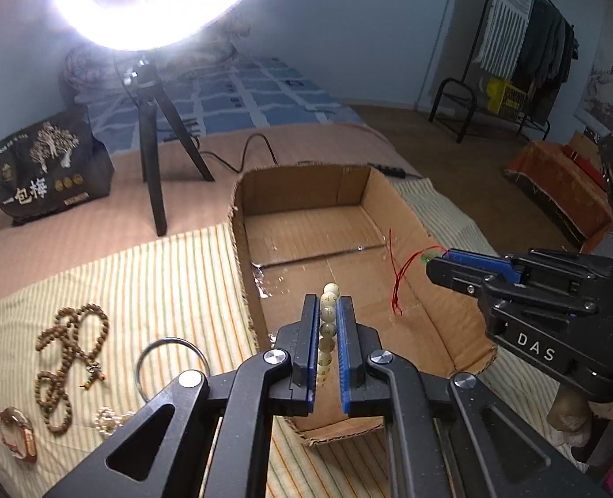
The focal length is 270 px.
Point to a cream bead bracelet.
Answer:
(328, 327)

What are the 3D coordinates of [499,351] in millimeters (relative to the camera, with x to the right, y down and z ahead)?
(209, 118, 229)

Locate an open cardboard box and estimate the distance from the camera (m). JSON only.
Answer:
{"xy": [418, 225], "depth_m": 0.262}

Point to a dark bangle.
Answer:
(170, 358)

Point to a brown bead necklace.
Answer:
(66,353)

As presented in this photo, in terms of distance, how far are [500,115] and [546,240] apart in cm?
118.4

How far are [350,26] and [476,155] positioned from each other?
1147 mm

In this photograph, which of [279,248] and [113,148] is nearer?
[279,248]

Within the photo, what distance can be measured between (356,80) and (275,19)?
27.68 inches

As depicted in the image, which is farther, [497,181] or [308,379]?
[497,181]

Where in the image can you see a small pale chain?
(108, 420)

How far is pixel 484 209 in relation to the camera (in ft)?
3.345

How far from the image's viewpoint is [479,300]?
0.125m

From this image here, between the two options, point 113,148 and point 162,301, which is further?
point 113,148

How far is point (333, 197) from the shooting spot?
0.339 meters

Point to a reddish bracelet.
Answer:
[18, 437]

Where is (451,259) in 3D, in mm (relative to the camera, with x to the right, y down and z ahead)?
(95, 8, 161)

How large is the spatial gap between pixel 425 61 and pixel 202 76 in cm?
163.6

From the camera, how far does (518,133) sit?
6.931 ft

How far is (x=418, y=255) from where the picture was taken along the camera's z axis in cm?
26.3

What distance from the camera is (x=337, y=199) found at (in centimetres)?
34.4

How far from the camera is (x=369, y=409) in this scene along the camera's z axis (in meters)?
0.068

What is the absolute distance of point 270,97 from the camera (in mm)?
695
